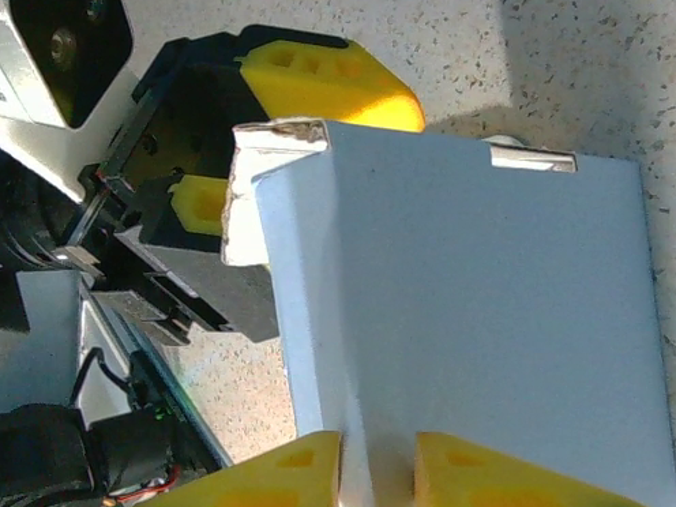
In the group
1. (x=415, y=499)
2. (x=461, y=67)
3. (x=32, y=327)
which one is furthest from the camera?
(x=32, y=327)

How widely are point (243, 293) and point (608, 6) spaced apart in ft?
0.501

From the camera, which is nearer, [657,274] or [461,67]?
[657,274]

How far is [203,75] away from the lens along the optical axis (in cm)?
18.9

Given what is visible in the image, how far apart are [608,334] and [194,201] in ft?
0.400

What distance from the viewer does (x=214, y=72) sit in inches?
7.32

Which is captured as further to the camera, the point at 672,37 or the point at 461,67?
the point at 461,67

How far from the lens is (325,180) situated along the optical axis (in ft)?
0.301

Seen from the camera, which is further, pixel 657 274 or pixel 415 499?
pixel 657 274

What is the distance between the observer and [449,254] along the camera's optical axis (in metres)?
0.106

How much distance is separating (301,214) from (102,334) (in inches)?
25.36

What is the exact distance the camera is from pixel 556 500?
0.065 meters

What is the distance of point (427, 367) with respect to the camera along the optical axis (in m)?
0.099

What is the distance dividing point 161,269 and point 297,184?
0.284ft

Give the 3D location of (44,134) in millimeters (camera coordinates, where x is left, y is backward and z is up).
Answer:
(87, -163, 35)

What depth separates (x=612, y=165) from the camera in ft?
0.512

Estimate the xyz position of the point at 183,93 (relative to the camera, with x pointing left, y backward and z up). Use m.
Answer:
(0.053, -0.186, 0.055)

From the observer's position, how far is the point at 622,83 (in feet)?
0.564

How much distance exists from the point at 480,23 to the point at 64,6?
15.1cm

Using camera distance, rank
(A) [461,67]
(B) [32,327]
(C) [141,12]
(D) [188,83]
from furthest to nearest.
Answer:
(B) [32,327], (C) [141,12], (A) [461,67], (D) [188,83]

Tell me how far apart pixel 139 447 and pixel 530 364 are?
41.9cm

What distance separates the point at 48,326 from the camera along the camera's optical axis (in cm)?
72.7

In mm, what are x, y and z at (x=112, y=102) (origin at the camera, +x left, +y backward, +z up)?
(76, -185, 51)
